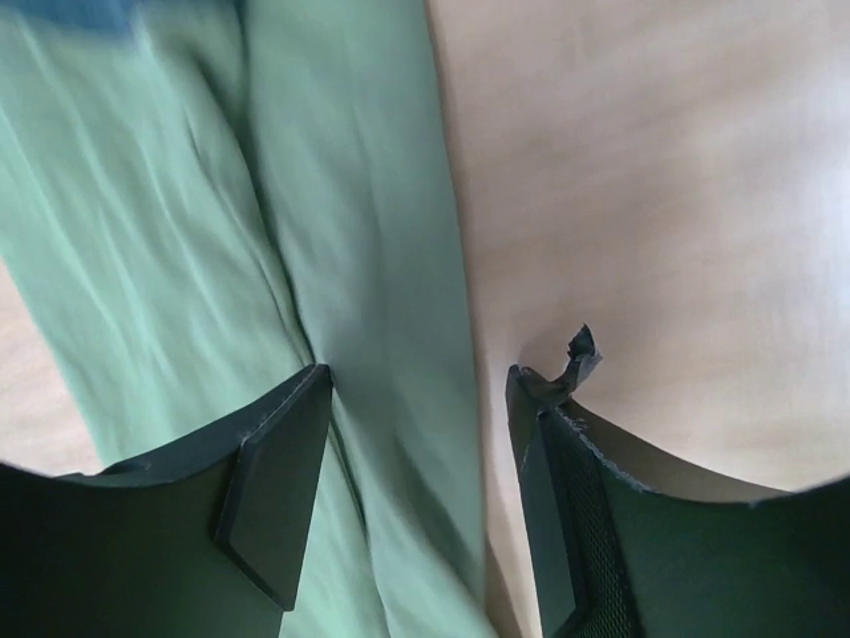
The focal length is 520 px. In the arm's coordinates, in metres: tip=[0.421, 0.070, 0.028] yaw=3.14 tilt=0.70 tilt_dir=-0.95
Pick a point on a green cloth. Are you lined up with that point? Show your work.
Green cloth: pixel (229, 213)
Spot straight below the gripper: (427, 372)
Gap right in the image ≈ -0.056 m
Gap up in the image ≈ 0.045 m
Image right, in the arm's axes = (cos(yaw), sin(yaw)) = (cos(3.14), sin(3.14)) = (-1.000, 0.002)
Image up, in the arm's axes = (-sin(yaw), cos(yaw)) = (-0.002, -1.000)
Move = gap right * image right + gap up * image up = -0.056 * (-1.000, 0.002) + 0.045 * (-0.002, -1.000) = (0.056, -0.045) m
New position = tip + move = (0.421, 0.070) + (0.056, -0.045) = (0.477, 0.025) m
Distance to move = sqrt(0.056^2 + (-0.045)^2) = 0.072 m
Lined up (within 0.02 m)? 0.072 >= 0.02, so no
